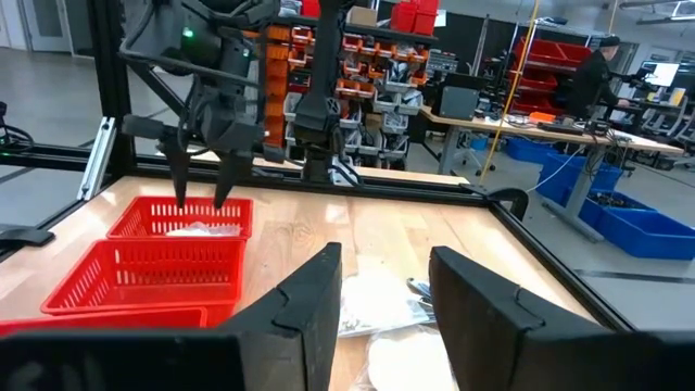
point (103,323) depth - 28 cm
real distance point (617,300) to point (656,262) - 81 cm
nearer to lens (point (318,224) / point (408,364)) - point (408,364)
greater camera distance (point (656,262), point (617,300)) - point (656,262)
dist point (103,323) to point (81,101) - 438 cm
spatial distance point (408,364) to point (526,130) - 221 cm
